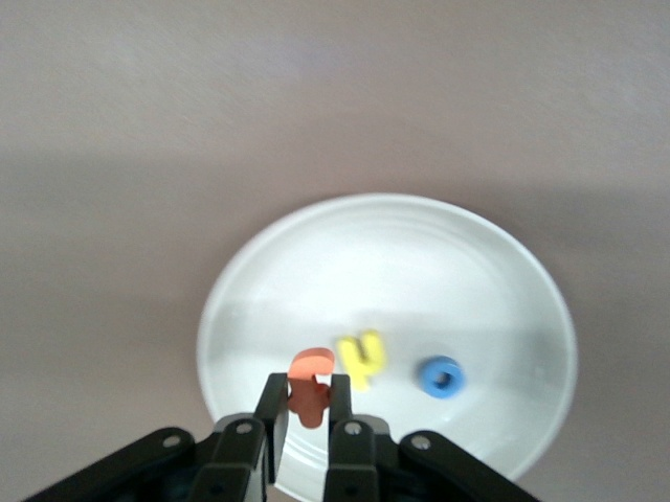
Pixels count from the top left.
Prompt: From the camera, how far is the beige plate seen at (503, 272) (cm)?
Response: 20.9 centimeters

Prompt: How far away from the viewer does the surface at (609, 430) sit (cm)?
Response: 24.3 centimeters

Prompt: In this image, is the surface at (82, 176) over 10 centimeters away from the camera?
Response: yes

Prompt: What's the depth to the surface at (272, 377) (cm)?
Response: 15.4 centimeters

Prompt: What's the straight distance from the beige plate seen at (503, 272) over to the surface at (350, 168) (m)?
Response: 0.096 meters

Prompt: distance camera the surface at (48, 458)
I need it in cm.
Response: 28.4 centimeters

